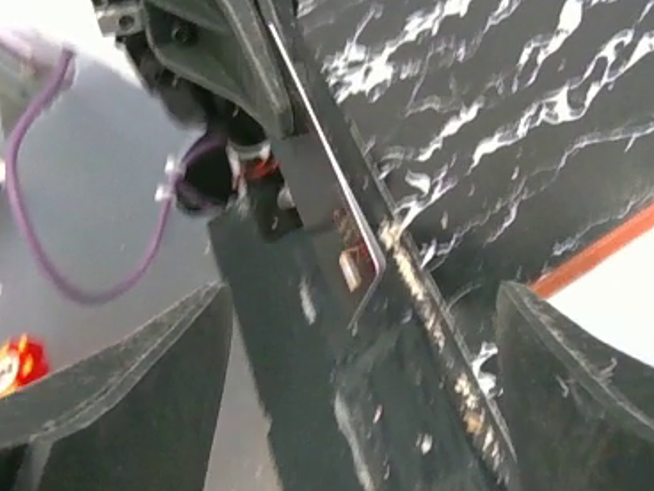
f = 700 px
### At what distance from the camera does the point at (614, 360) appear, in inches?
Looks like 3.9 inches.

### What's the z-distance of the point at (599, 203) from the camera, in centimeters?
About 40.2 centimeters from the camera.

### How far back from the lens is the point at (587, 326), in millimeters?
367 millimeters.

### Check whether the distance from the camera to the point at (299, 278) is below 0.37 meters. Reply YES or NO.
NO

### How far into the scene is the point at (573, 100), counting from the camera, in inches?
Close to 17.4 inches.

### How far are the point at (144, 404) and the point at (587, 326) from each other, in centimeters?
roughly 31.4 centimeters

